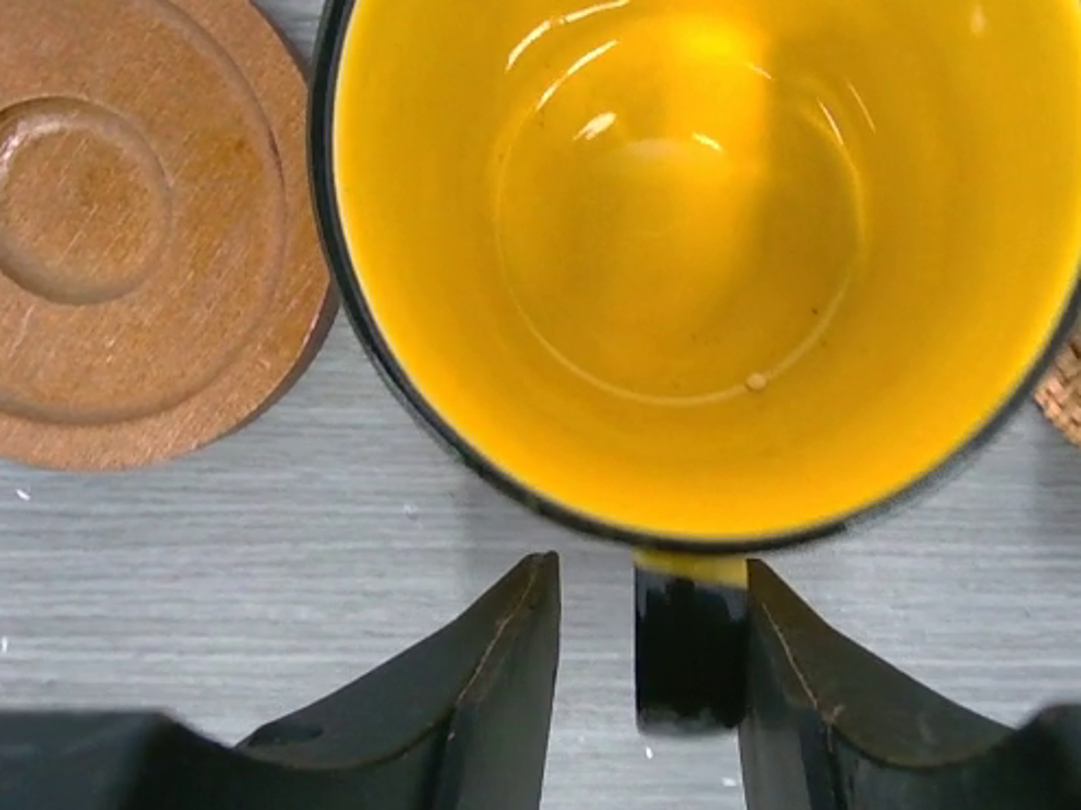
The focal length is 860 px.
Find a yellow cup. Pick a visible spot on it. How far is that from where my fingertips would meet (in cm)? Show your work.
Where the fingertips would meet: pixel (641, 575), depth: about 14.9 cm
Yellow cup: pixel (713, 232), depth: about 17.2 cm
Ahead = object depth - fingertip depth = 17.2 - 14.9 = 2.3 cm
Right of the fingertips: about 1.4 cm
Down from the fingertips: about -6.6 cm
Distance = sqrt(ahead^2 + right^2 + down^2) = sqrt(2.3^2 + 1.4^2 + (-6.6)^2) = 7.1 cm
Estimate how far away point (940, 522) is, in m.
0.199
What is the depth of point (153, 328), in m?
0.176
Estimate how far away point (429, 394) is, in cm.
9.7
